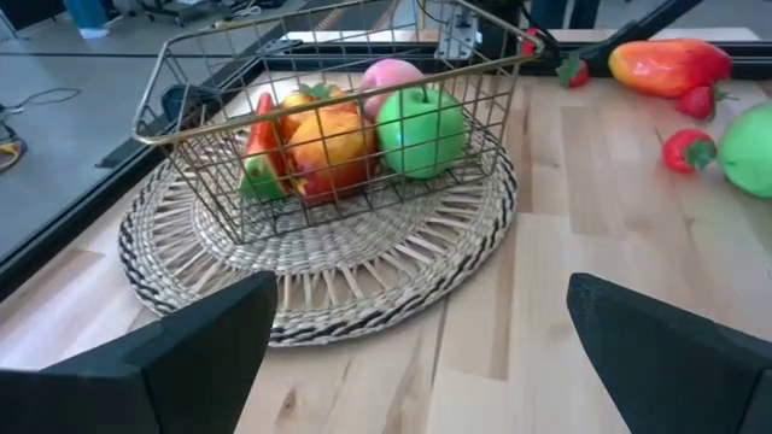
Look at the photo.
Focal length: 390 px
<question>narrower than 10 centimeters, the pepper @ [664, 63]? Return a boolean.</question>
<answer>true</answer>
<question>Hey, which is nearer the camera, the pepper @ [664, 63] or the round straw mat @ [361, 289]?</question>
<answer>round straw mat</answer>
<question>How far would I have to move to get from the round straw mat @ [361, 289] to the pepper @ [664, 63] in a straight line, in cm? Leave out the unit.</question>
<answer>42.1</answer>
